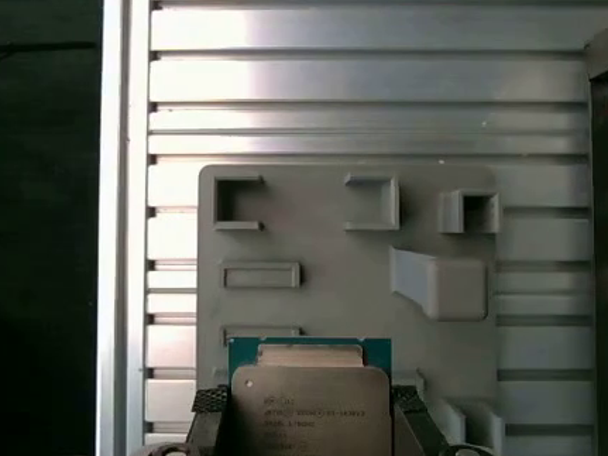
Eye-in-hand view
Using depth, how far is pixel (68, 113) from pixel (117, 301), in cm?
97.6 centimetres
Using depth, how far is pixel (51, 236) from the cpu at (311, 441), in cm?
123.8 centimetres
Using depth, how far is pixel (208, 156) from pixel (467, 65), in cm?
20.8 centimetres
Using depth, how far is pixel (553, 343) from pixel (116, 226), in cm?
33.6 centimetres
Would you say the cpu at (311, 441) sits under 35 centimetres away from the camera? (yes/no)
Yes
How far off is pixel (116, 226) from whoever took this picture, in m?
0.415 metres
